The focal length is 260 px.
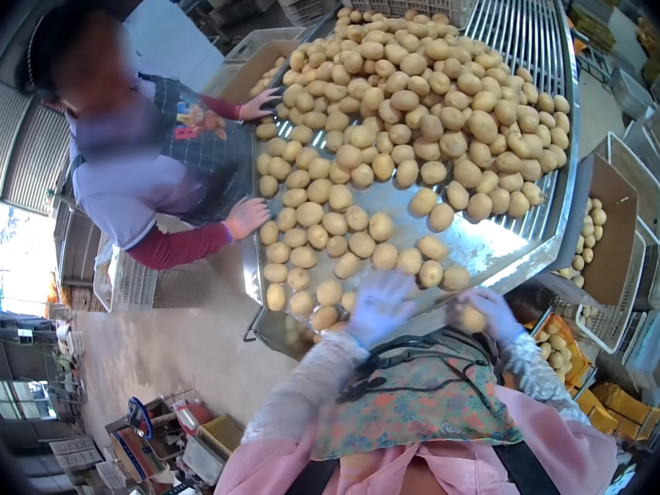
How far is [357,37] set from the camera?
0.575m

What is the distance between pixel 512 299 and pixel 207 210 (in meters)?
1.444

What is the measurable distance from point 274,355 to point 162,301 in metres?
0.776

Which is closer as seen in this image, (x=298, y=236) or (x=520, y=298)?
(x=298, y=236)

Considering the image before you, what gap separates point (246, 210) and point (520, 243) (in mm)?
710

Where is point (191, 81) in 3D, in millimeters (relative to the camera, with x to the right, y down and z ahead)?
(-850, -1005, 1129)

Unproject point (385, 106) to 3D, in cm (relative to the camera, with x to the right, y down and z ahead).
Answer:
(13.4, -34.2, 54.0)

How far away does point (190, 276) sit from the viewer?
146.6cm

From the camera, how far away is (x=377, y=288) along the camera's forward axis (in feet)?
1.660

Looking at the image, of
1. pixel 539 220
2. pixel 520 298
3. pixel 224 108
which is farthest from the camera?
pixel 520 298

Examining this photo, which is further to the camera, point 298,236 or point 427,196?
point 298,236

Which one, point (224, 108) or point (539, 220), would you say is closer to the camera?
point (539, 220)

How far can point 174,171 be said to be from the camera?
0.436m

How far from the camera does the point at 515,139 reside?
1.355ft

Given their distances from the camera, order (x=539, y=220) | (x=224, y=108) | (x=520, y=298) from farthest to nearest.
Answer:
(x=520, y=298), (x=224, y=108), (x=539, y=220)

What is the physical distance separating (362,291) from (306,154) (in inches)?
15.68

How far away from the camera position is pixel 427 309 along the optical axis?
1.705 ft

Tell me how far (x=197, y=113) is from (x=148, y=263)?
36.0cm

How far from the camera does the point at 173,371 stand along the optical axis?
5.524 feet

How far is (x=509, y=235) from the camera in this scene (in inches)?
20.11

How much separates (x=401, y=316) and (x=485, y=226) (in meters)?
0.309

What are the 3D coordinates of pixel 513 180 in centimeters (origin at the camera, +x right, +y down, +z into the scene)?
(42.7, -15.3, 46.3)

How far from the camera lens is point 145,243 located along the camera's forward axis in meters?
0.453
